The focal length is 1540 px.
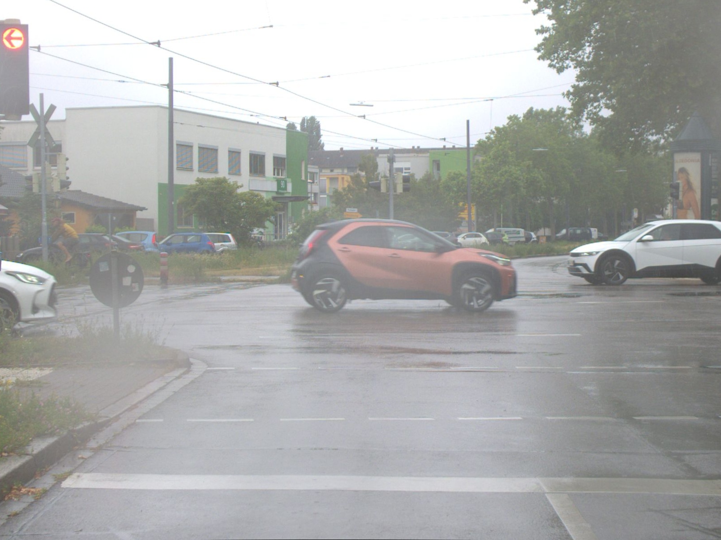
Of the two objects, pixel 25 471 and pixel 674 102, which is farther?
pixel 674 102

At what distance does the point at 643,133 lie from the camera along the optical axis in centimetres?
6116

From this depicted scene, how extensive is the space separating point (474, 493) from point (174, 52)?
3072 millimetres

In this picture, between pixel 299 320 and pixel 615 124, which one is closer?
pixel 299 320

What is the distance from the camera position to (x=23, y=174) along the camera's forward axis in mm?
8935

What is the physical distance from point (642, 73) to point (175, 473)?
47.0 meters

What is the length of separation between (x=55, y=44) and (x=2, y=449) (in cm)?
238

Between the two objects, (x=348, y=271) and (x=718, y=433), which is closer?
(x=718, y=433)

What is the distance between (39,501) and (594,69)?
4868cm

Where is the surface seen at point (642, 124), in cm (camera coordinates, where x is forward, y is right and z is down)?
(6146, 1118, -575)

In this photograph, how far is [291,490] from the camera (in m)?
8.96

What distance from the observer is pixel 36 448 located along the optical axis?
9.34m

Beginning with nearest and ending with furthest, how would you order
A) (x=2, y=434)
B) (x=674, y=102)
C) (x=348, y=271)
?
(x=2, y=434) < (x=348, y=271) < (x=674, y=102)

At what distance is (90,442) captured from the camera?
10358mm

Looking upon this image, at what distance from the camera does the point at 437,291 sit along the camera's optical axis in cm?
2554

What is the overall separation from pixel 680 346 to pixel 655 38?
119 ft

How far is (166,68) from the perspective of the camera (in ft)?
29.4

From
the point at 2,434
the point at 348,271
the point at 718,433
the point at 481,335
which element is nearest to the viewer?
the point at 2,434

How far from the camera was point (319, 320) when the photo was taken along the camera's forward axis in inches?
930

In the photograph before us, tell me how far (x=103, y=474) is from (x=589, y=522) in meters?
2.92

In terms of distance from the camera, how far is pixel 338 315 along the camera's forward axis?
2452cm

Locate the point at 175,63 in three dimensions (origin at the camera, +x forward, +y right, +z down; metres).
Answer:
(8.99, -1.08, -1.20)

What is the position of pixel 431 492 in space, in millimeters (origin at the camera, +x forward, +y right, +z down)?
(8840, 402, 1268)
